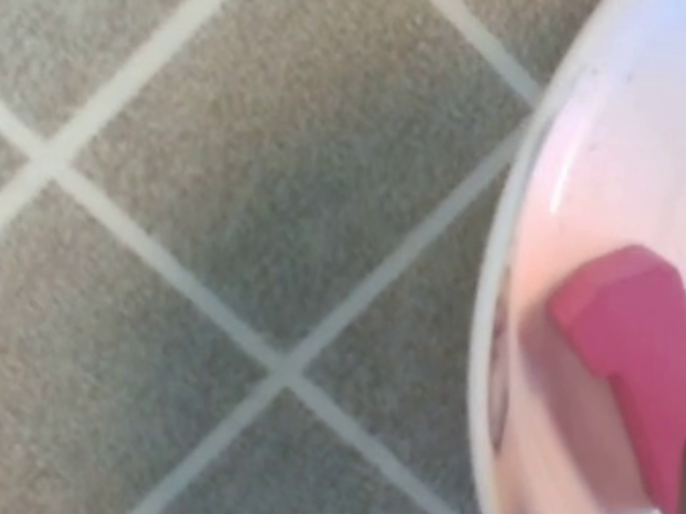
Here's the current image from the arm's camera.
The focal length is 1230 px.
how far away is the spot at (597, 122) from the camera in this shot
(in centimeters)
15.0 cm

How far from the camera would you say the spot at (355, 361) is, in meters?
0.160 m

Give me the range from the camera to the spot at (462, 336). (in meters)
0.160 m

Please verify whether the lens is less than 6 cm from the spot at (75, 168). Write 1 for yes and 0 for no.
0

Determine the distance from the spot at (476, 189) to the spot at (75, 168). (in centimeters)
4.9 cm

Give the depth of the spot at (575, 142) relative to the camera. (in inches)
5.9 in

